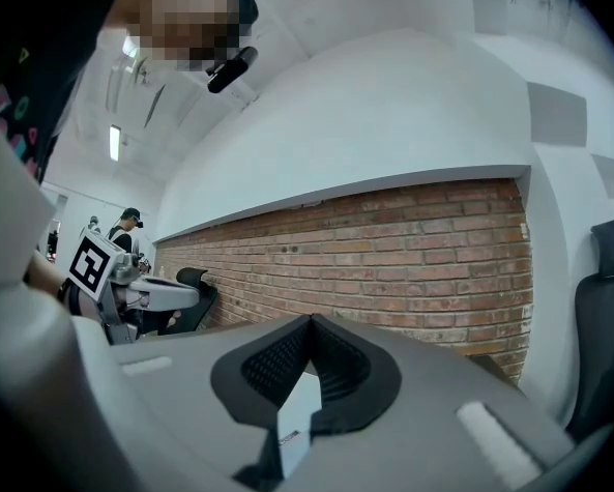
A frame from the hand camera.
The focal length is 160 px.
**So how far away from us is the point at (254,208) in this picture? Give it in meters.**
0.85 m.

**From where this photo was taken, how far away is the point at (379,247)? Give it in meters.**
0.59 m.

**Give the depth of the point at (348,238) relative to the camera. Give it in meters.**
0.66 m.

